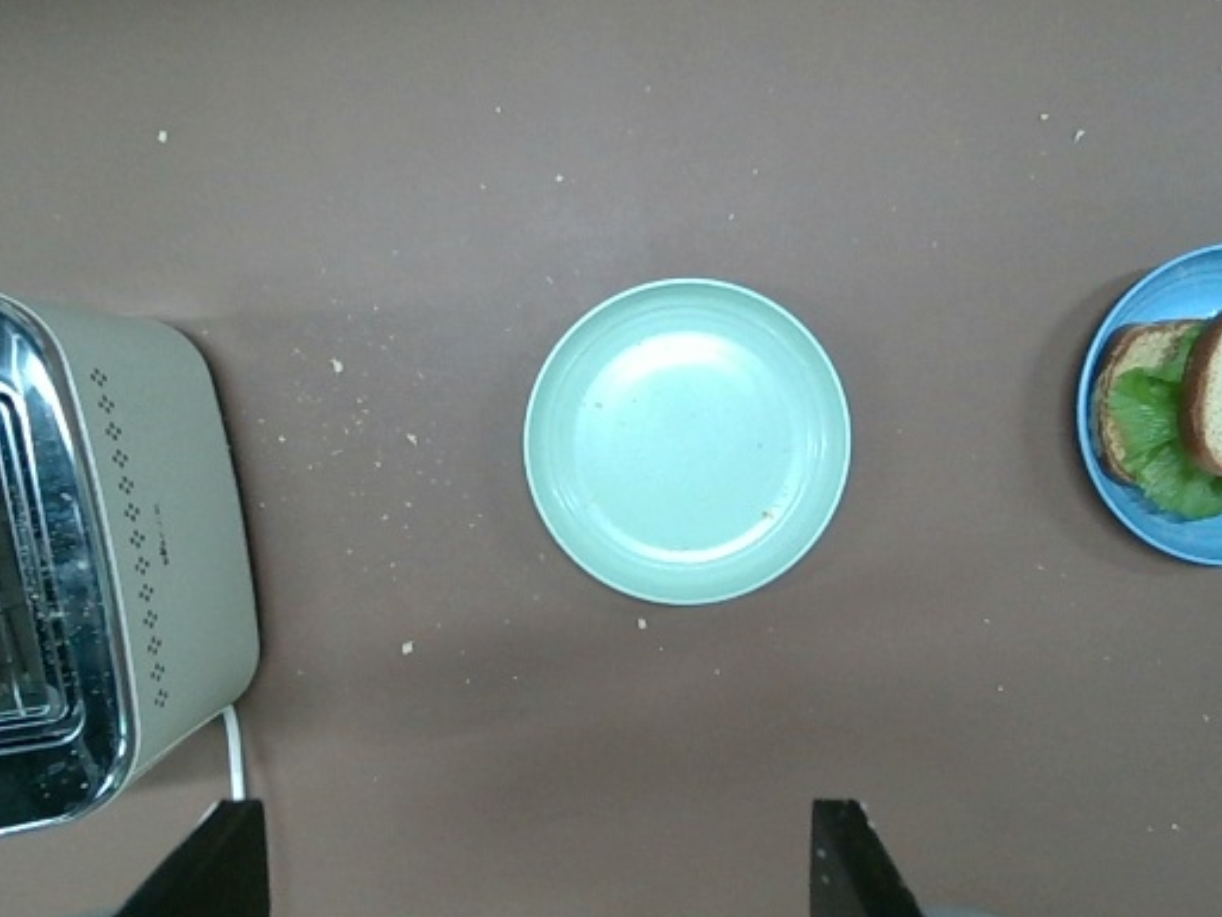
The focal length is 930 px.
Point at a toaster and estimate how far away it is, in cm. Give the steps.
Position in the image: (46, 589)
Edge pixels: (44, 306), (44, 825)
Span in the image = 825 - 306 = 519 px
Real span ~ 23.6 cm
Depth = focal length * real span / span in the image = 930 * 23.6 / 519 = 42.3 cm
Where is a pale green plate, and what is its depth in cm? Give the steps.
Position in the image: (684, 425)
Edge pixels: (525, 441), (849, 441)
Span in the image = 849 - 525 = 324 px
Real span ~ 19.7 cm
Depth = focal length * real span / span in the image = 930 * 19.7 / 324 = 56.5 cm
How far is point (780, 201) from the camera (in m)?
0.569
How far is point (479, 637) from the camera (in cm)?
59.1
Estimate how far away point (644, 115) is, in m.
0.565
